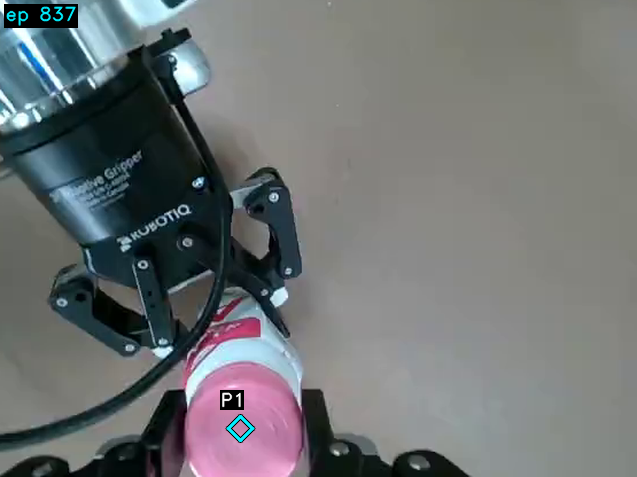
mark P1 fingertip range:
0.02 meters
